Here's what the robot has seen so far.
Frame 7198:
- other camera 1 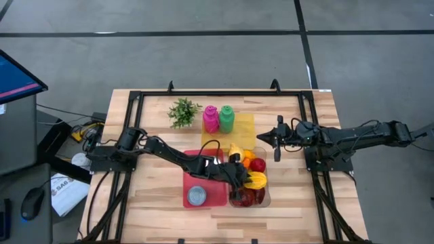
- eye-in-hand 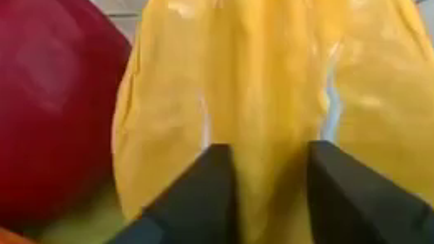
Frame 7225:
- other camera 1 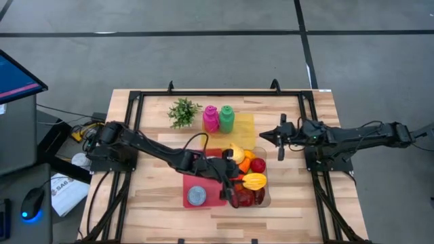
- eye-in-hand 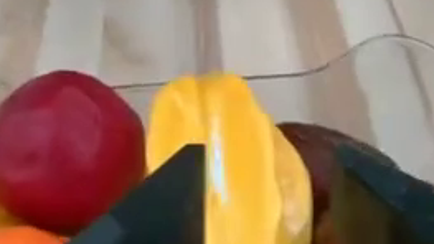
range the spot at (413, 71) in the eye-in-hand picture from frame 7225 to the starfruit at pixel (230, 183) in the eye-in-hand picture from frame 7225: 22.1 centimetres
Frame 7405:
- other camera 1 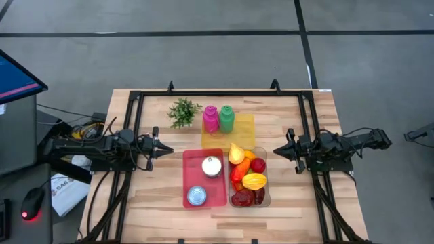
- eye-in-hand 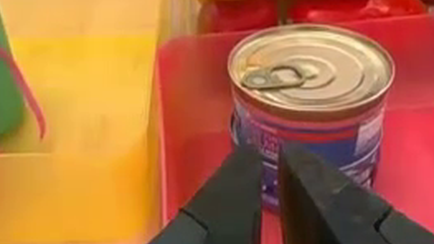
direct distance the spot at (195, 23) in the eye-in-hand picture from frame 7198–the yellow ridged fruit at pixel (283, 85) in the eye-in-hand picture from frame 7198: 2.2 centimetres
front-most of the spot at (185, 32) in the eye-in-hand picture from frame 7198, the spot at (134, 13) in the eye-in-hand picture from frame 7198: The spot at (185, 32) in the eye-in-hand picture from frame 7198
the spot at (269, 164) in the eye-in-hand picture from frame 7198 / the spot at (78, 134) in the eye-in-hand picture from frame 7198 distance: 5.0 centimetres
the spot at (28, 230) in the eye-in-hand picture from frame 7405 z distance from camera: 27.7 centimetres
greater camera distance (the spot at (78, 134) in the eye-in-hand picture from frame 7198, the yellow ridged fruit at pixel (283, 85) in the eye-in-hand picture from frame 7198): The spot at (78, 134) in the eye-in-hand picture from frame 7198
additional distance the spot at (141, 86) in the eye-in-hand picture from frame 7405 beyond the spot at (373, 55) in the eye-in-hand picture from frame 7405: 12.1 centimetres
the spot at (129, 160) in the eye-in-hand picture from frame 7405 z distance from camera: 25.4 centimetres
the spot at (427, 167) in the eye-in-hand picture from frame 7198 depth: 10.5 centimetres
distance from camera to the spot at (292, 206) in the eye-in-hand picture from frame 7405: 9.1 centimetres
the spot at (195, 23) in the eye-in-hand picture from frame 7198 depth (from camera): 10.4 centimetres
